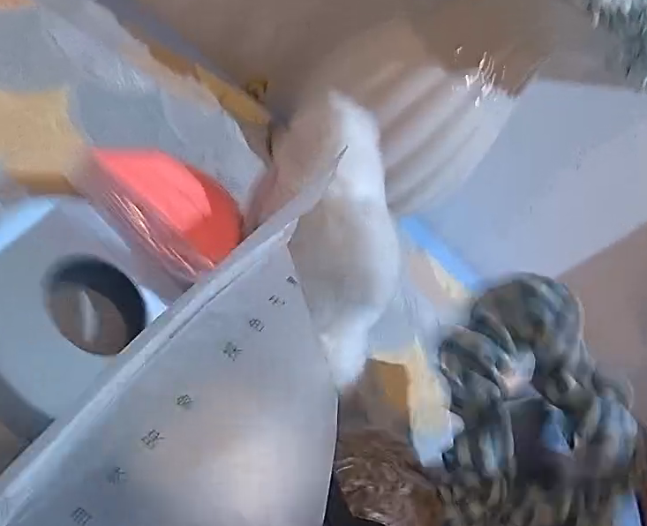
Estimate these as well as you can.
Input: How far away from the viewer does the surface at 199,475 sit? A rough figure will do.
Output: 85 millimetres
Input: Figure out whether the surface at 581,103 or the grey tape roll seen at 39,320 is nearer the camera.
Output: The grey tape roll seen at 39,320
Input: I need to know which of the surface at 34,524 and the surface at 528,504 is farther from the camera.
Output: The surface at 528,504
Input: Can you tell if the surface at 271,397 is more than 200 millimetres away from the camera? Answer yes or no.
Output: No
